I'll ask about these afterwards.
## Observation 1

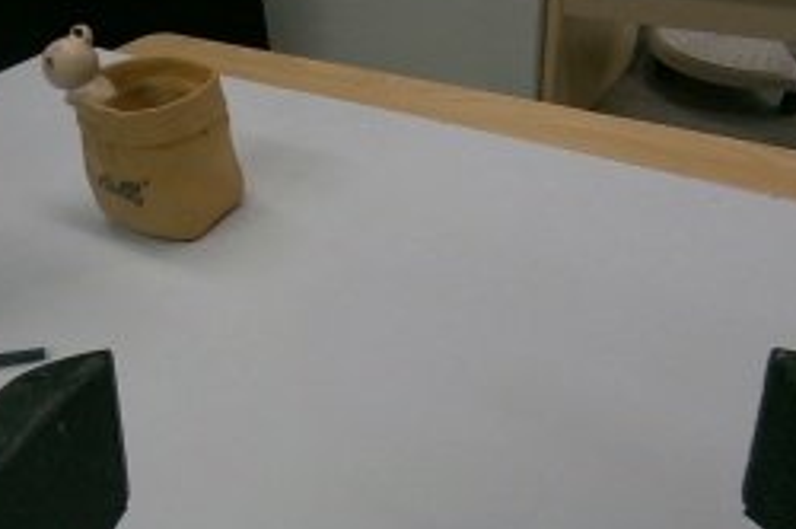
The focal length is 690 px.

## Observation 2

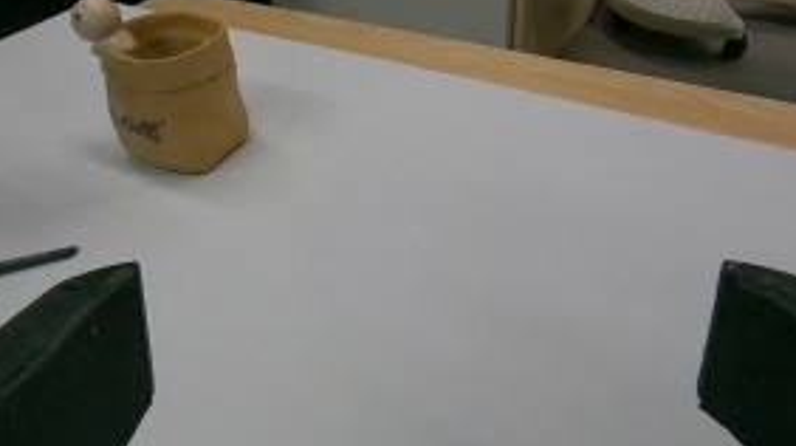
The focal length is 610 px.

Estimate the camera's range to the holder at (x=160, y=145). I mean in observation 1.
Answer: about 13 inches
